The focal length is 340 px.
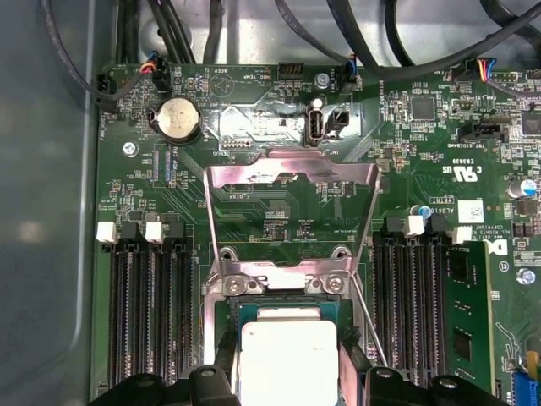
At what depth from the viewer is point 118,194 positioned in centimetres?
16.2

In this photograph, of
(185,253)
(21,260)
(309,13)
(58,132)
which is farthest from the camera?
(309,13)

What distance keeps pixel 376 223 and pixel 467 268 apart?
0.04 meters

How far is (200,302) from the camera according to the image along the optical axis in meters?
0.16

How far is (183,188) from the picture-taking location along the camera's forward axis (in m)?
0.16

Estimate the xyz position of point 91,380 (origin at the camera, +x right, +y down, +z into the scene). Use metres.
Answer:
(-0.083, 0.080, 0.154)

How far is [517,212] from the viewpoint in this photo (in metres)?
0.17

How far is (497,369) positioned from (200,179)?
17.3cm

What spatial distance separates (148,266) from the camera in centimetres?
15.7

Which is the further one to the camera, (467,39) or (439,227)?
(467,39)

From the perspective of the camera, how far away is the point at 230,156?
166 millimetres

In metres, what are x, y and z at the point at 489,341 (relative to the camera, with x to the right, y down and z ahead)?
(0.087, 0.053, 0.131)

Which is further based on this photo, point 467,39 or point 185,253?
point 467,39

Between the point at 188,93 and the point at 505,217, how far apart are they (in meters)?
0.17

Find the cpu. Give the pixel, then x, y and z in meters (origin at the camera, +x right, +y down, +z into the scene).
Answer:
(287, 354), at (0.008, 0.063, 0.142)

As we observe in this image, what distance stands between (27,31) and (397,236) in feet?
0.55

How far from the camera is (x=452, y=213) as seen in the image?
168mm

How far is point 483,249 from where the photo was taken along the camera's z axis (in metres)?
0.14
